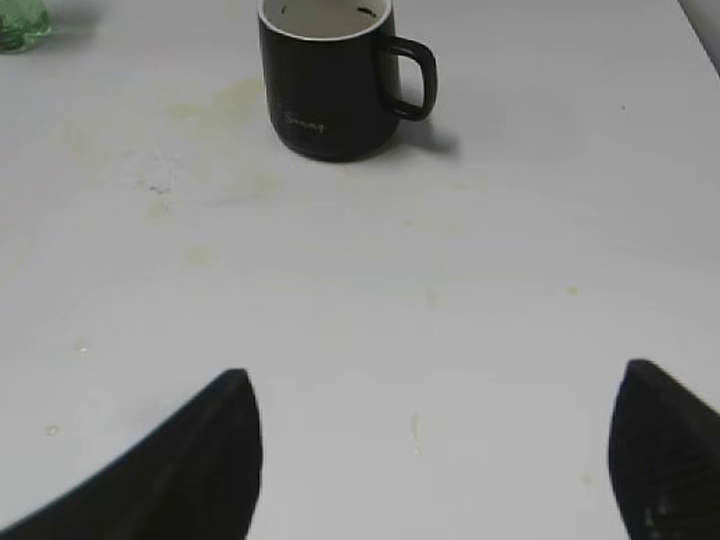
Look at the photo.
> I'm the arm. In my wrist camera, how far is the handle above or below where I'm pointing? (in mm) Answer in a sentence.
That's 30 millimetres up, gripper frame.
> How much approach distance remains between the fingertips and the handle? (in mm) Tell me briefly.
Still 328 millimetres.
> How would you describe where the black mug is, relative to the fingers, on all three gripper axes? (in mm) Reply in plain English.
56 millimetres to the left, 32 millimetres up and 307 millimetres forward to reach the black mug.
